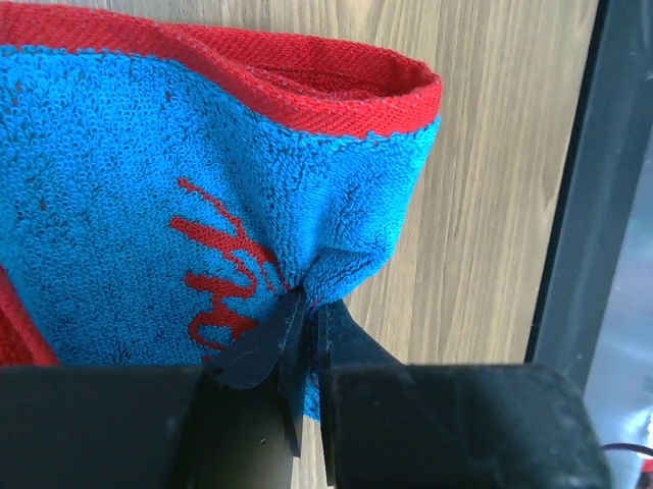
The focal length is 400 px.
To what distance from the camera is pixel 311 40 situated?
10.6 cm

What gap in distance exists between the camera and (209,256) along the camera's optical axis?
113mm

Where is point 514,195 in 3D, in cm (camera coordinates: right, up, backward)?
(10.9, 3.2, -23.4)

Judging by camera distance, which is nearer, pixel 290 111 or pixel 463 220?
pixel 290 111

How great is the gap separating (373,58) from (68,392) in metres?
0.102

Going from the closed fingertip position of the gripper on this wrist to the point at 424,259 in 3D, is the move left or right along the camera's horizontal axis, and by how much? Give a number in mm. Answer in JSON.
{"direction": "right", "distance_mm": 53}

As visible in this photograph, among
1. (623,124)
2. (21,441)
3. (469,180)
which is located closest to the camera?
(21,441)

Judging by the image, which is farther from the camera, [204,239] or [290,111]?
[204,239]

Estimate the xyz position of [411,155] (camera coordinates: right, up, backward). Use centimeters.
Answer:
(2.0, 2.3, -9.8)

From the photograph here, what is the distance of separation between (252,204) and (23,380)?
7.9 cm

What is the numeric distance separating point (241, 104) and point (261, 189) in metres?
0.021

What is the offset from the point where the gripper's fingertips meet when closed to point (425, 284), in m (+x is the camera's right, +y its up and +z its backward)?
(0.055, -0.001, -0.054)

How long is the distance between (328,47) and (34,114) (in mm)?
72

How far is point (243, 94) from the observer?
3.50 inches

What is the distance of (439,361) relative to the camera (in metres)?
0.229

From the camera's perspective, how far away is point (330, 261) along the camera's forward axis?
0.385 feet

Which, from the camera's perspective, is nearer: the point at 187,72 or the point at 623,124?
the point at 187,72

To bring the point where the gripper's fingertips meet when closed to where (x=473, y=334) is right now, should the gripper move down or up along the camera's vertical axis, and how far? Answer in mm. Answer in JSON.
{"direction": "down", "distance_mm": 36}

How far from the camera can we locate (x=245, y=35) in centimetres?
10.2

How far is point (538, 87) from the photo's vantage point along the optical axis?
0.722ft

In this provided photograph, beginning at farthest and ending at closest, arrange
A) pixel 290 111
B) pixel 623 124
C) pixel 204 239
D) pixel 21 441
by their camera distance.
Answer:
pixel 623 124 → pixel 204 239 → pixel 290 111 → pixel 21 441

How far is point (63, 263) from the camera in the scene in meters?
0.099

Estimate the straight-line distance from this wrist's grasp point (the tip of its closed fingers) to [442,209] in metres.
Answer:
0.085

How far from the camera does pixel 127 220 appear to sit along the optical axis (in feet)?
0.335

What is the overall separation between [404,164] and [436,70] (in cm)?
9.2

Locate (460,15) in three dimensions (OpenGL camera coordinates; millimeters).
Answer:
(56, 101, -169)
